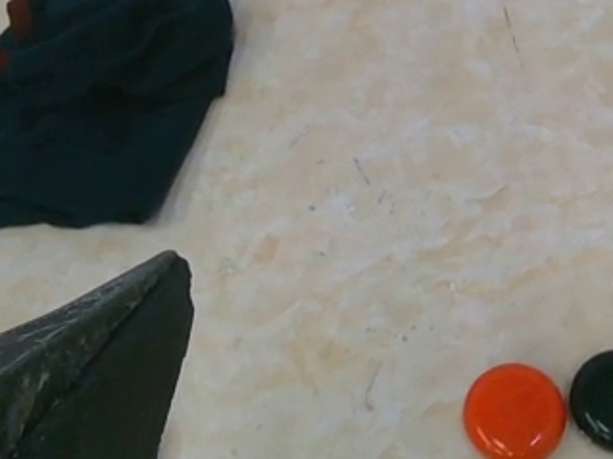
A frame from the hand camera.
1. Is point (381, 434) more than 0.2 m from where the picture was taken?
yes
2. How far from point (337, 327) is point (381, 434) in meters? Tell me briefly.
From point (381, 434) to point (337, 327) it is 0.066 m.
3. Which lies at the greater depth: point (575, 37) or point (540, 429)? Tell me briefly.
Looking at point (575, 37) and point (540, 429), the one further back is point (575, 37).
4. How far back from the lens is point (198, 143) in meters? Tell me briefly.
The camera sees point (198, 143) at a depth of 0.536 m.
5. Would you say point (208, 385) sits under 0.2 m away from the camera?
no
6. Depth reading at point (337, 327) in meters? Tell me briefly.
Point (337, 327) is at a depth of 0.429 m.
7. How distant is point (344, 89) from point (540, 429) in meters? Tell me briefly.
The distance from point (540, 429) to point (344, 89) is 0.273 m.
